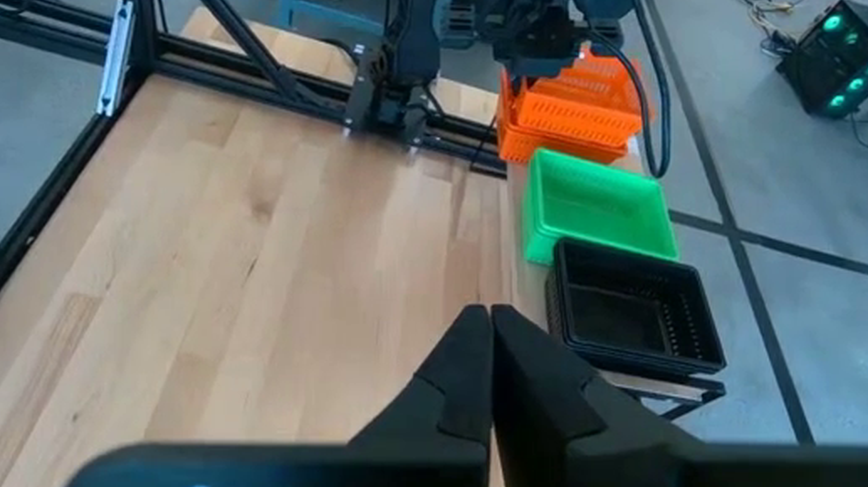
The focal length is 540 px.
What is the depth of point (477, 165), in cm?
88.7
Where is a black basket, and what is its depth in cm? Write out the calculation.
Pixel: (625, 298)
Opposite edges: (547, 295), (716, 331)
Apparent size = √((716 − 547)² + (331 − 295)²) = 173 px
Real size ≈ 17.1 cm
Distance from the camera = focal length × real size / apparent size = 540 × 17.1 / 173 = 53.4 cm
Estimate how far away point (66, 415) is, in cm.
51.0
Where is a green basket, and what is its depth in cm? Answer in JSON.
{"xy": [596, 204], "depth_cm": 64.3}
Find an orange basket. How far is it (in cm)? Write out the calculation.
Pixel: (581, 104)
Opposite edges: (536, 83), (639, 106)
Apparent size = √((639 − 536)² + (106 − 83)²) = 106 px
Real size ≈ 12.6 cm
Distance from the camera = focal length × real size / apparent size = 540 × 12.6 / 106 = 64.2 cm
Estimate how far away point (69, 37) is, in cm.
77.8
